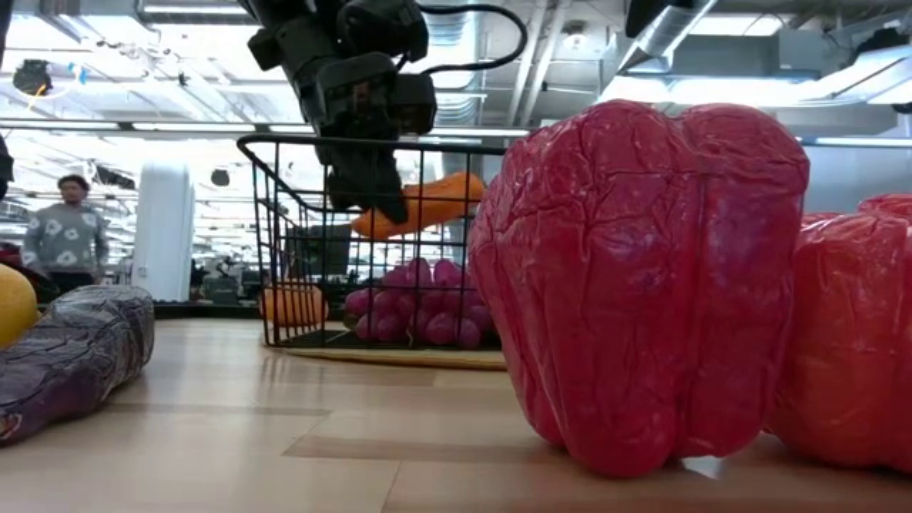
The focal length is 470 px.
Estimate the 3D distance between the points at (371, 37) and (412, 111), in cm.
7.3
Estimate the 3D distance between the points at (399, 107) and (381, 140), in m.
0.051
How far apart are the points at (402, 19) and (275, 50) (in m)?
0.115
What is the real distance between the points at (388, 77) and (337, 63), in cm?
3.9
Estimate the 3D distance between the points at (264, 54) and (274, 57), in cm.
1.0
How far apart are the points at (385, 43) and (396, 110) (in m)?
0.064
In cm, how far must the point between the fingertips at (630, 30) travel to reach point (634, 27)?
0.7
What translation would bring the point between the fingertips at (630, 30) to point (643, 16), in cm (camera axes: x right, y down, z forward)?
0.8, -0.8, -1.4
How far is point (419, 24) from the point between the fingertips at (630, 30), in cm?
23.7
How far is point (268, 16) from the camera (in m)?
0.417
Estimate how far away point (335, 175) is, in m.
0.430
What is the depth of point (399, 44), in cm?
42.3
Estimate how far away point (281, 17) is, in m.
0.420
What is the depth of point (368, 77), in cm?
31.2
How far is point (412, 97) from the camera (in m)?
0.396
